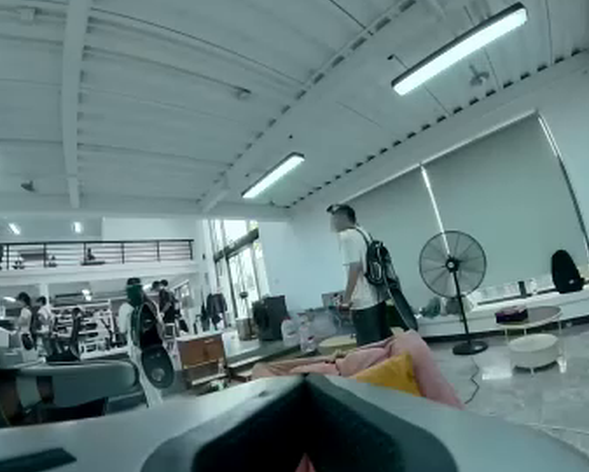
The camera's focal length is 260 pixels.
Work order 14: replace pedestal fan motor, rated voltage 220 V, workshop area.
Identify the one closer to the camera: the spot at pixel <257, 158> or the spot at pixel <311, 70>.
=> the spot at pixel <311, 70>
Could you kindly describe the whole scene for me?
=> This is a spacious room with a high ribbed ceiling, long ceiling lights and large covered windows on the right. A person with a backpack stands near the middle, close to a standing fan and a pink seat with a yellow item on it. On the left, several people are near shelves, below an upper level with a railing.
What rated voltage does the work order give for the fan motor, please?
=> 220 V
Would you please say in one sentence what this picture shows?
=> It shows a large, bright indoor space where a person wearing a cap and a backpack stands near a pedestal fan, with other people further back.
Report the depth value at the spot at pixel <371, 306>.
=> 7.1 ft
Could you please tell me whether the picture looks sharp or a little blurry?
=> The picture looks a little soft and blurry, especially in the background.
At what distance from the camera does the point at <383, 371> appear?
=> 2.4 ft
